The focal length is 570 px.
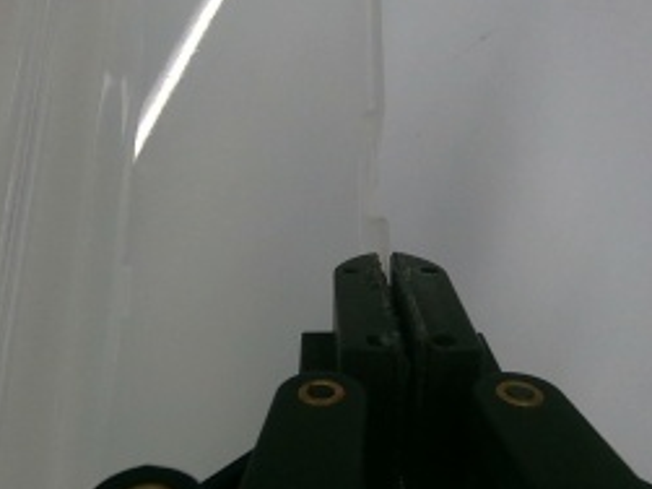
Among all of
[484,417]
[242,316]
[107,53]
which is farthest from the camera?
[107,53]

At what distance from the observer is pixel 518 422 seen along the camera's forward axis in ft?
0.215

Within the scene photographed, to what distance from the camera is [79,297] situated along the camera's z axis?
0.192 meters

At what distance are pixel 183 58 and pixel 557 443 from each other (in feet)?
0.638

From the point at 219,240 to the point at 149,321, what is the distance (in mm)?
34

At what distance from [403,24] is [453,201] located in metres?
0.069

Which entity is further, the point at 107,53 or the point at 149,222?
the point at 107,53

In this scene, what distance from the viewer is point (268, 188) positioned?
7.39 inches

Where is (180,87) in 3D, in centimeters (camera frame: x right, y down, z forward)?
(-5.3, -5.8, 21.0)

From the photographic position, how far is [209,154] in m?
0.197

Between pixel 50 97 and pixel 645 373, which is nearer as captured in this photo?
pixel 645 373

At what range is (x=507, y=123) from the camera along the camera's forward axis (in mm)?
175

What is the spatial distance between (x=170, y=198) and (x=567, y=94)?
13.3 centimetres

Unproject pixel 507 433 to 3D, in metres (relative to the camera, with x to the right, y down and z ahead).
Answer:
(0.021, 0.022, 0.064)

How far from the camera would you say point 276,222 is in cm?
18.3

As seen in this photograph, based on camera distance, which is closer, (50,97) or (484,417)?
(484,417)

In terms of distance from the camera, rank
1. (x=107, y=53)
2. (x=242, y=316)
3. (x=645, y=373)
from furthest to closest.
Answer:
(x=107, y=53) → (x=242, y=316) → (x=645, y=373)

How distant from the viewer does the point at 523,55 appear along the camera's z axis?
0.596ft

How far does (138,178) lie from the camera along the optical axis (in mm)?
201

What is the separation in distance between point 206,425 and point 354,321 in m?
0.100

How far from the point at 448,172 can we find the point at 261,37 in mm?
88

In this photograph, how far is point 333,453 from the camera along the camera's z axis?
0.061m

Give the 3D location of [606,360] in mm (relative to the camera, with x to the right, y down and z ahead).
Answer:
(74, 30, 146)
